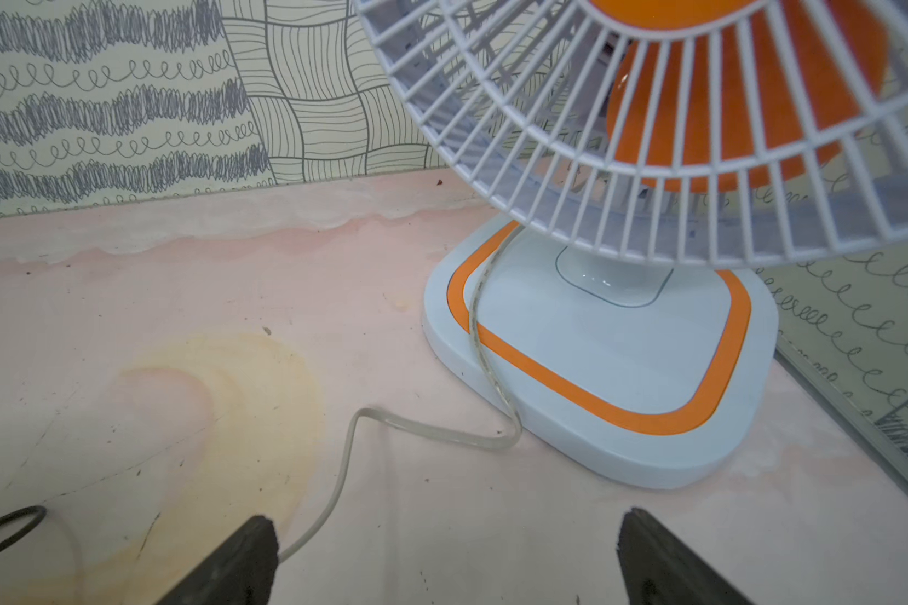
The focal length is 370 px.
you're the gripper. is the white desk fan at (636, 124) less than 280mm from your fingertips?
yep
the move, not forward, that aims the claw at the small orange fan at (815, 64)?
85mm to the right and 99mm up
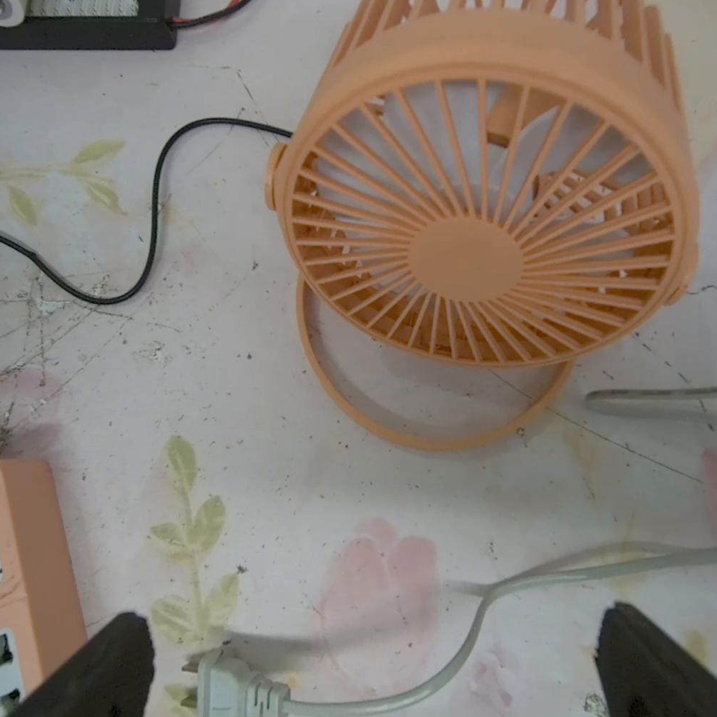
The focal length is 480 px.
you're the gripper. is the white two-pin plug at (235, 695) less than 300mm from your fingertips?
yep
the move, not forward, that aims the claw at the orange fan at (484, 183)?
30mm to the right and 69mm up
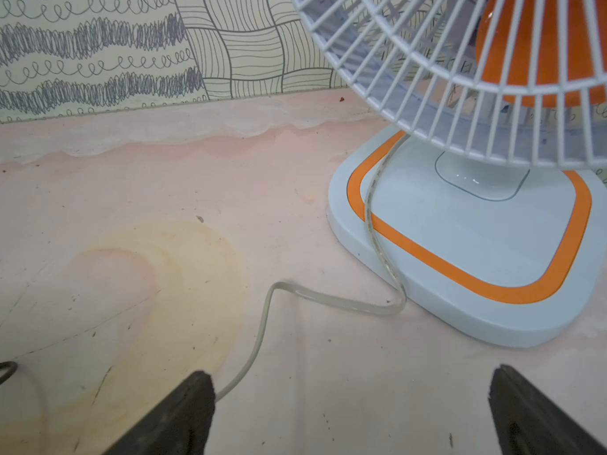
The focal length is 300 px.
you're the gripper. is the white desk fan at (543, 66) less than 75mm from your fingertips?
nope
